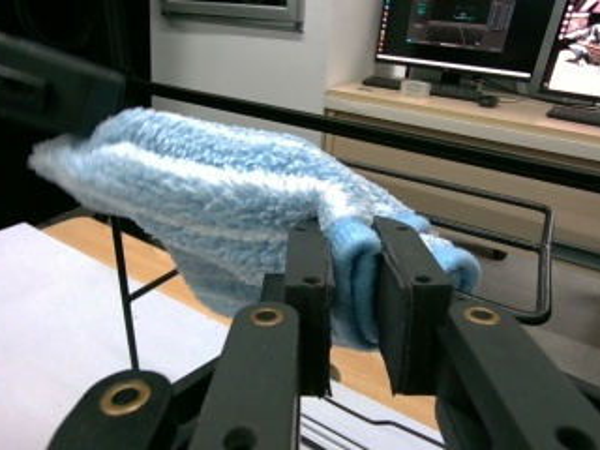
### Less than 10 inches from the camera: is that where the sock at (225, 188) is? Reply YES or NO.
YES

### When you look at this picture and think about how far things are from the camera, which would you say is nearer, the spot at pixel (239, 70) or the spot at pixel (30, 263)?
the spot at pixel (30, 263)

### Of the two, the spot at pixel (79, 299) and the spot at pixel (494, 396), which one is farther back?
the spot at pixel (79, 299)

